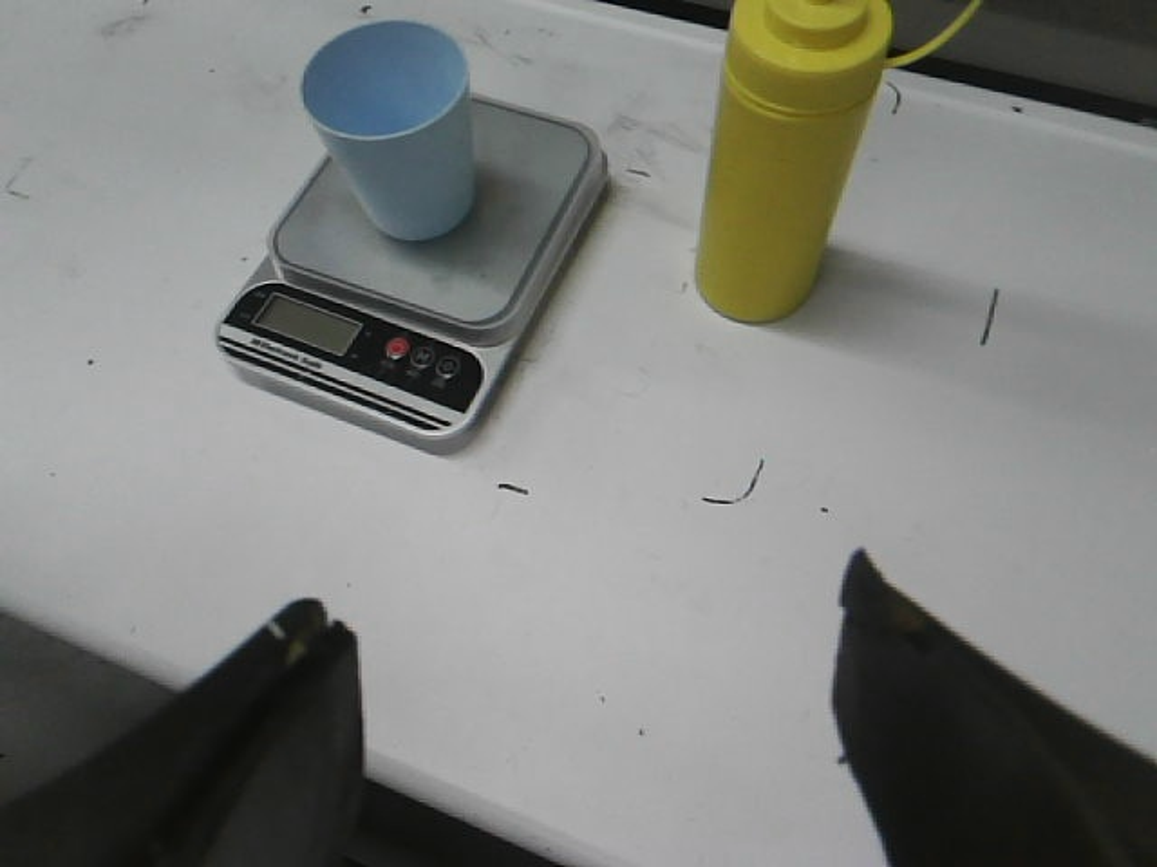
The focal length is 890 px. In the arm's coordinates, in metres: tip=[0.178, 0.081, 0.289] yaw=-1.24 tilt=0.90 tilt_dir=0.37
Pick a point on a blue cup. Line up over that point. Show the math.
Blue cup: at (387, 85)
Spot straight below the gripper: (639, 854)
Error right in the picture ≈ -0.102 m
Error up in the picture ≈ 0.329 m
Picture right, in the arm's axes = (cos(yaw), sin(yaw)) = (cos(-1.24), sin(-1.24)) = (0.325, -0.946)
Picture up, in the arm's axes = (-sin(yaw), cos(yaw)) = (0.946, 0.325)
Move = error right × picture right + error up × picture up = -0.102 × (0.325, -0.946) + 0.329 × (0.946, 0.325) = (0.278, 0.203) m
Goal = tip + move = (0.178, 0.081) + (0.278, 0.203) = (0.456, 0.284) m
Length of the move = √(0.278² + 0.203²) = 0.344 m
Lined up already (within 0.02 m)? 0.344 ≥ 0.02, so no
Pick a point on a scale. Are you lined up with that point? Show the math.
Scale: at (391, 335)
Spot straight below the gripper: (639, 854)
Error right in the picture ≈ -0.111 m
Error up in the picture ≈ 0.236 m
Picture right, in the arm's axes = (cos(yaw), sin(yaw)) = (cos(-1.24), sin(-1.24)) = (0.325, -0.946)
Picture up, in the arm's axes = (-sin(yaw), cos(yaw)) = (0.946, 0.325)
Move = error right × picture right + error up × picture up = -0.111 × (0.325, -0.946) + 0.236 × (0.946, 0.325) = (0.187, 0.182) m
Goal = tip + move = (0.178, 0.081) + (0.187, 0.182) = (0.365, 0.263) m
Length of the move = √(0.187² + 0.182²) = 0.261 m
Lined up (within 0.02 m)? 0.261 ≥ 0.02, so no
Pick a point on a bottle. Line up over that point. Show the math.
Bottle: at (805, 58)
Spot straight below the gripper: (639, 854)
Error right in the picture ≈ 0.078 m
Error up in the picture ≈ 0.247 m
Picture right, in the arm's axes = (cos(yaw), sin(yaw)) = (cos(-1.24), sin(-1.24)) = (0.325, -0.946)
Picture up, in the arm's axes = (-sin(yaw), cos(yaw)) = (0.946, 0.325)
Move = error right × picture right + error up × picture up = 0.078 × (0.325, -0.946) + 0.247 × (0.946, 0.325) = (0.259, 0.006) m
Goal = tip + move = (0.178, 0.081) + (0.259, 0.006) = (0.437, 0.087) m
Length of the move = √(0.259² + 0.006²) = 0.259 m
Lined up already (within 0.02 m)? 0.259 ≥ 0.02, so no
